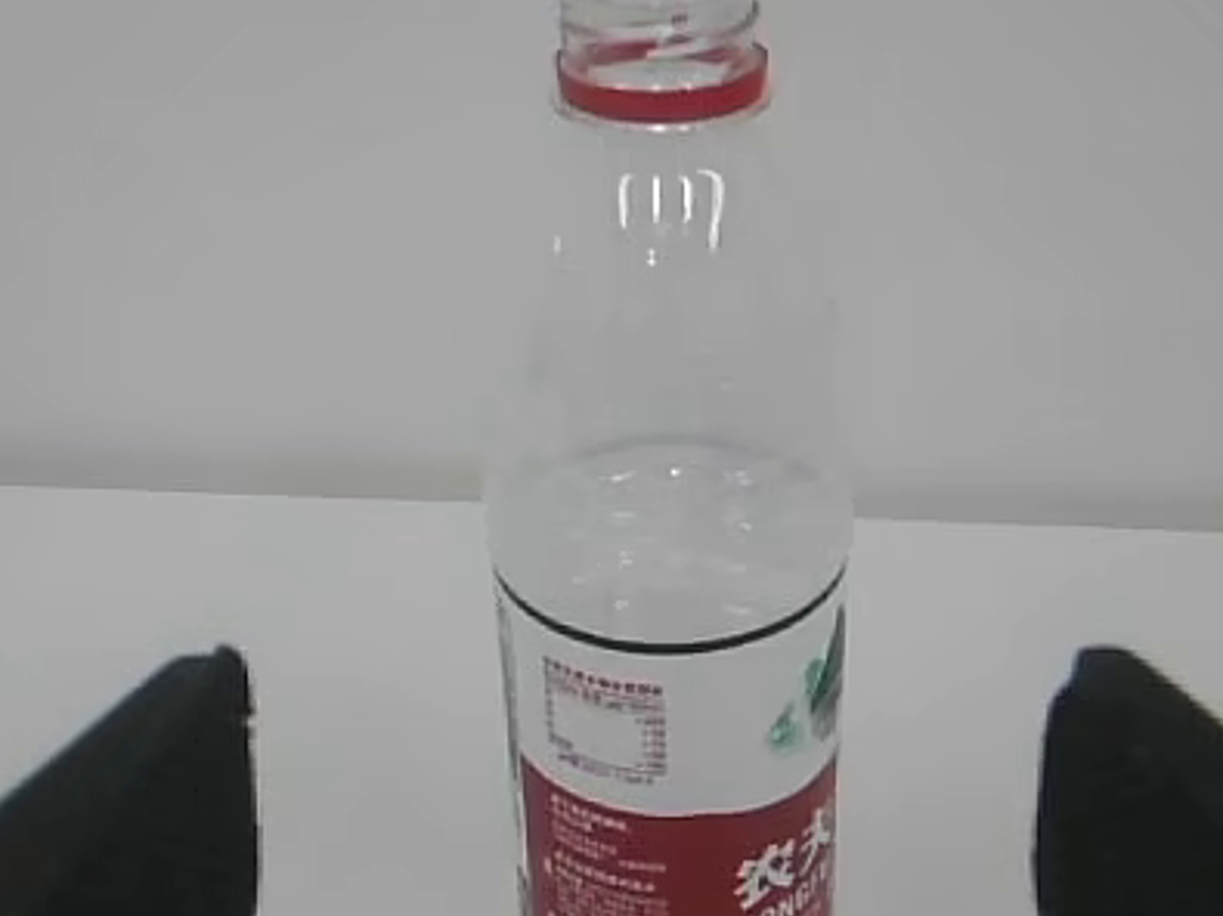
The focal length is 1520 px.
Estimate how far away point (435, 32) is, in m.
0.45
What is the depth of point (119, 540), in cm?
49.1
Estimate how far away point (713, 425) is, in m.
0.24
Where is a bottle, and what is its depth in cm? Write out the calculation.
Location: (667, 499)
Opposite edges: (490, 544), (849, 544)
Size in pixels = 849 - 490 = 359 px
Actual size ≈ 6.0 cm
Distance = focal length · actual size / size in pixels = 1520 · 6.0 / 359 = 25.4 cm
